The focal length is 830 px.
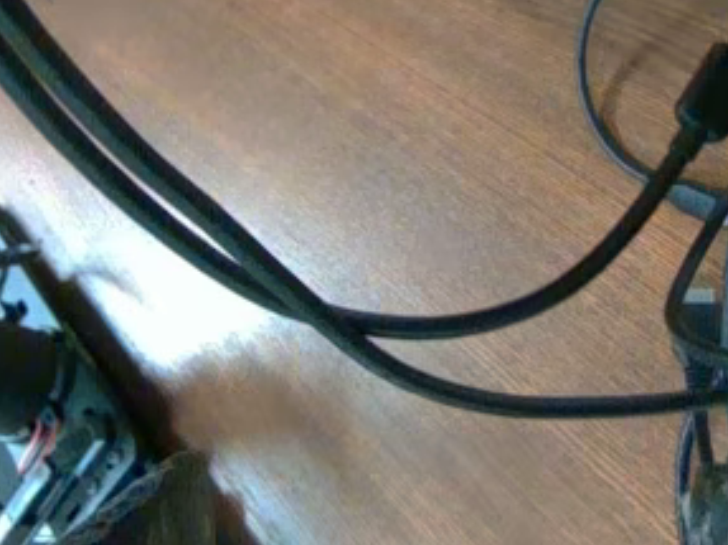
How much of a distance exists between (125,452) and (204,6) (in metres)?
0.330

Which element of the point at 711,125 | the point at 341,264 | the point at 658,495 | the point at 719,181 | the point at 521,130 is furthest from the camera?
the point at 341,264

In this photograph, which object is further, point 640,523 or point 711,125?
point 640,523

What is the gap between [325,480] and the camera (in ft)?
1.413

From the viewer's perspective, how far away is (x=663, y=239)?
14.59 inches

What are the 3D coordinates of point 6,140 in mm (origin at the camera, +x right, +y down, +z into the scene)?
(-287, -109, 693)

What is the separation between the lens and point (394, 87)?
1.607 ft

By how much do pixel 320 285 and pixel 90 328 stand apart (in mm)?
181

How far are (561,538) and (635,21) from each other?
260mm

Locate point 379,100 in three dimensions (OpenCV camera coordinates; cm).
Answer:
(1.0, -10.5, 49.3)

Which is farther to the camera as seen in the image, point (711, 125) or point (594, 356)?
point (594, 356)

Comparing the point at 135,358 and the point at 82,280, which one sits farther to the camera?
the point at 82,280

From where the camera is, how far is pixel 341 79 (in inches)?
20.32

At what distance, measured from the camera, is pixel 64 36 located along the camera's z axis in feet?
2.310

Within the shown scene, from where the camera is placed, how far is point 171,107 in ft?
1.958

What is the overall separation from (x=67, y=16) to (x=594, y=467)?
58.7 cm

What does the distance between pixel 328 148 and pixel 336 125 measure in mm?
15

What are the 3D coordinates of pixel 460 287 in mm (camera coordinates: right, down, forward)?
(51, 7, 422)

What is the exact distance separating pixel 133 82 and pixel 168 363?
9.30 inches

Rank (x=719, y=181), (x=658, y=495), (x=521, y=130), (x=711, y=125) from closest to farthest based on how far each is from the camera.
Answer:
(x=711, y=125) → (x=658, y=495) → (x=719, y=181) → (x=521, y=130)

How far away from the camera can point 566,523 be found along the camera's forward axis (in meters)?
0.357

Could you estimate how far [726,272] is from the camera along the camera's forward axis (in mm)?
342

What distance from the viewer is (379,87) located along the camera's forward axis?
0.496 meters
